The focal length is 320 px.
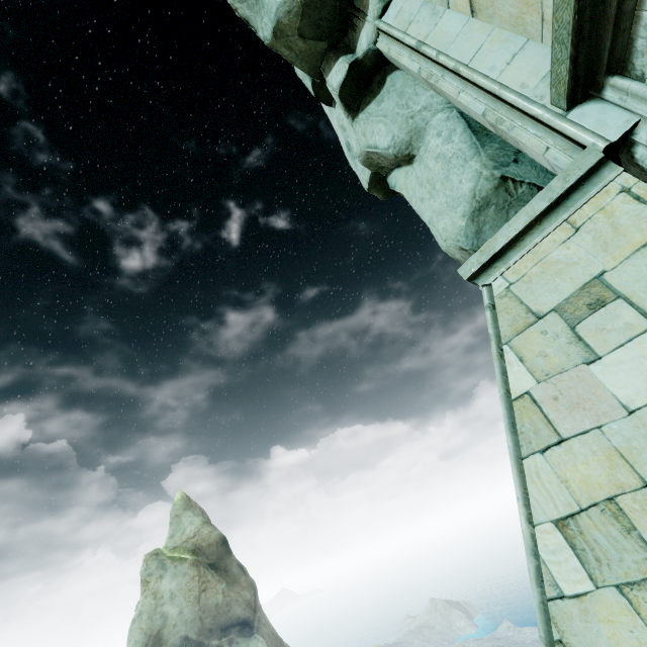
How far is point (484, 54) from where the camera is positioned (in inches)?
133

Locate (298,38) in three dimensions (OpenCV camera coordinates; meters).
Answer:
(-0.46, -5.28, 6.00)

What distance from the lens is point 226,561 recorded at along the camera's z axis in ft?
122

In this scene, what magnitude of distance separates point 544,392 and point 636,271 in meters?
1.06

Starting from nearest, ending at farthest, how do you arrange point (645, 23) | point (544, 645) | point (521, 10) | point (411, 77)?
point (645, 23)
point (544, 645)
point (521, 10)
point (411, 77)

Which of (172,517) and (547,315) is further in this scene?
(172,517)

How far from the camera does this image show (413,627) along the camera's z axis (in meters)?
72.6

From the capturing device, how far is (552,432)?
2.49 metres

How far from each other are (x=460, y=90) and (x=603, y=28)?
168 centimetres

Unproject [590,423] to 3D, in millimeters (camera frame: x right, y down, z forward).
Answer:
(1919, 715, 2322)

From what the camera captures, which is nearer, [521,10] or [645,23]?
[645,23]

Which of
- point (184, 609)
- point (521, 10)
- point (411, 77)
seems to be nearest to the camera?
point (521, 10)

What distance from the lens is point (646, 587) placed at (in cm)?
200

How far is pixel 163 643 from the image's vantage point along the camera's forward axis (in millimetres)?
30016

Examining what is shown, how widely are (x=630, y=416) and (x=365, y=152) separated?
5.99 m

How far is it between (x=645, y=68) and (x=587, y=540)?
323 centimetres

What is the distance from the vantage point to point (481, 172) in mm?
4426

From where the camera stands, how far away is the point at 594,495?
7.38 feet

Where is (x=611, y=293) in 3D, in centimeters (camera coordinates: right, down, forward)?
(208, -22, 234)

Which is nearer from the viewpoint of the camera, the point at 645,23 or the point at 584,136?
the point at 645,23

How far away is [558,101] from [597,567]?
139 inches

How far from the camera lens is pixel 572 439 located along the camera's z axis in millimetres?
2389

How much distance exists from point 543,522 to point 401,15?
6124 mm
